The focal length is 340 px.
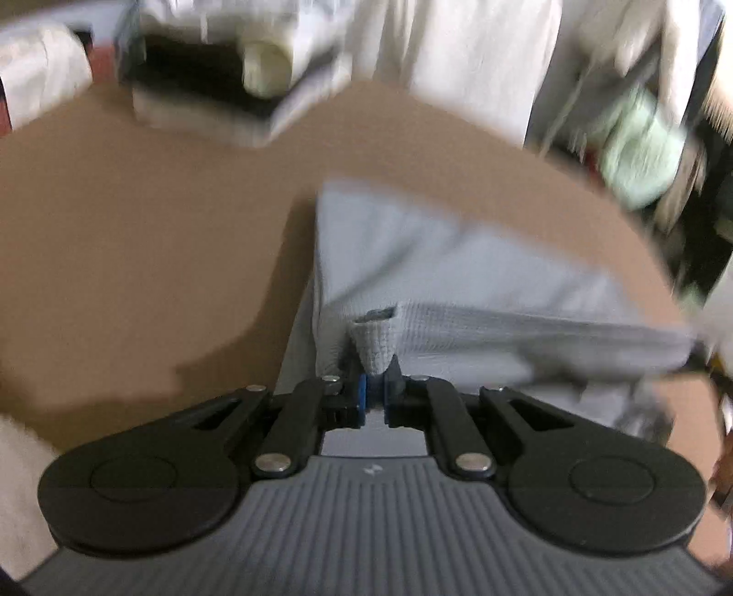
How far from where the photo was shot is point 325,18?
0.341 meters

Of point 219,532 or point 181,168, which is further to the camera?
point 181,168

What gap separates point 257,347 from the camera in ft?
0.721

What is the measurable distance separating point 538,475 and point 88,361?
240 millimetres

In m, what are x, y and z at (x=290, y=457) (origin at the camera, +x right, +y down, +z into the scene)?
(-0.016, 0.031, 0.062)

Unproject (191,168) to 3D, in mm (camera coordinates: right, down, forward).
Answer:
(-187, -139, 305)

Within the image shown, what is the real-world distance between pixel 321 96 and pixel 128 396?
56.2 cm

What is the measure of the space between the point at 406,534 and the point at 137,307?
230mm

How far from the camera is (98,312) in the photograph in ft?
0.601

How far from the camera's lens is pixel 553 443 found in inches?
2.42

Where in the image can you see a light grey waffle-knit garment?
(458, 275)

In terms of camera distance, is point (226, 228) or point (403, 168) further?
point (403, 168)

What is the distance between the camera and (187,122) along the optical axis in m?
0.348

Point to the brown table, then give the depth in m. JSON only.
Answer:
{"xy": [138, 229], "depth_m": 0.232}

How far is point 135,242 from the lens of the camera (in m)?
0.225

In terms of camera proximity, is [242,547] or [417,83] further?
[417,83]

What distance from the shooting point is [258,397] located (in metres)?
0.093

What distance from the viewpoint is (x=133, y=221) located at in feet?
0.771

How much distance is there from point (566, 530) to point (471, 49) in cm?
125.9
